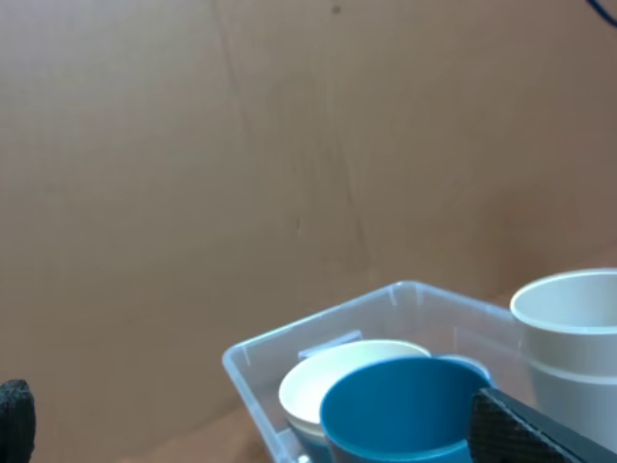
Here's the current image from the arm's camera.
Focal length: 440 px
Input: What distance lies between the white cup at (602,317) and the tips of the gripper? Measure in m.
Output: 0.322
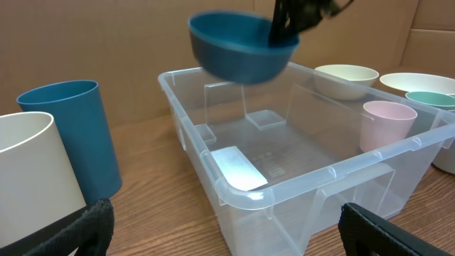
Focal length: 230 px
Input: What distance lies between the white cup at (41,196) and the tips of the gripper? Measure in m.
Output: 0.203
